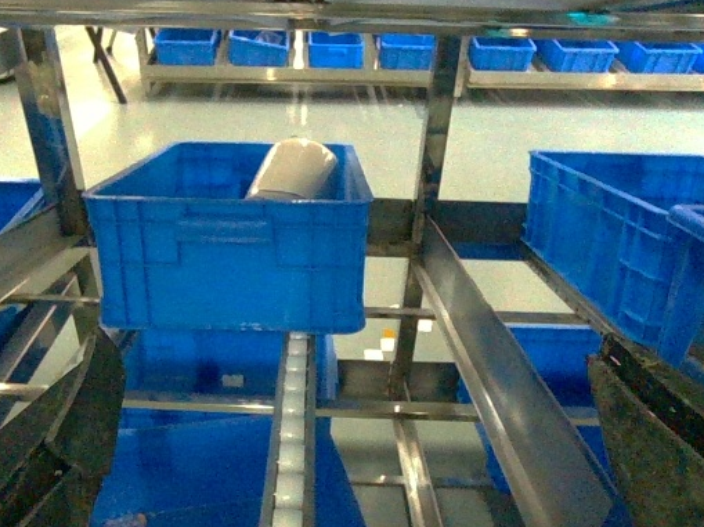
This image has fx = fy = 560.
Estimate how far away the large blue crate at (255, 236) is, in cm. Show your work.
Physical size: about 30.1 cm
Edge pixels: (96, 234), (366, 239)
Size in pixels = sqrt((366 - 96)^2 + (239 - 234)^2) = 270 px
Distance = focal length * physical size / size in pixels = 560 * 30.1 / 270 = 62.4 cm
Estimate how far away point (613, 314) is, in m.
0.69
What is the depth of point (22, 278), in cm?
85.1
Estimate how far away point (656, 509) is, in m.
0.08
